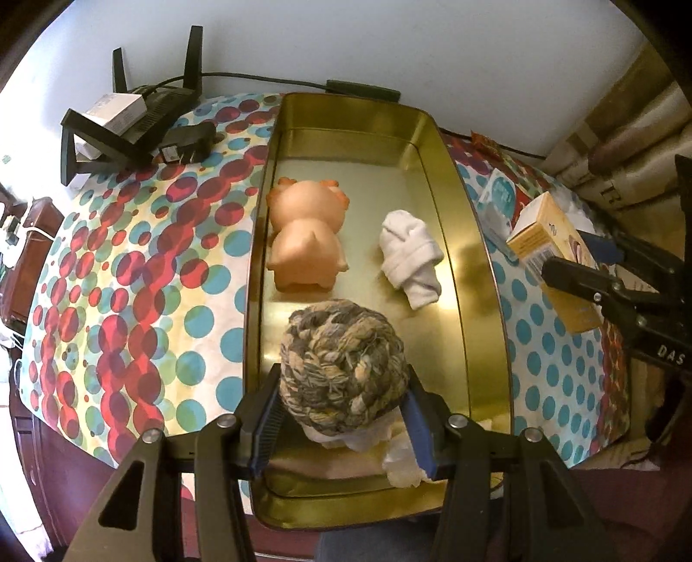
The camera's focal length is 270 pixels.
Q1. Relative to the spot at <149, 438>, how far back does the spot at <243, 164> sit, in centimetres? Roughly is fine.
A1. 15 cm

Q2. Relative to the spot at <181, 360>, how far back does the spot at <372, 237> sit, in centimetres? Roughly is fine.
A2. 6 cm

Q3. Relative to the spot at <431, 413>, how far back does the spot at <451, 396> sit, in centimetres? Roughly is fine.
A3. 9 cm

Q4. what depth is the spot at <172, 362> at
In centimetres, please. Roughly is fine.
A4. 14 cm

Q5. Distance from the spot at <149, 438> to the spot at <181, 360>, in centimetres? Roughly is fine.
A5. 10 cm

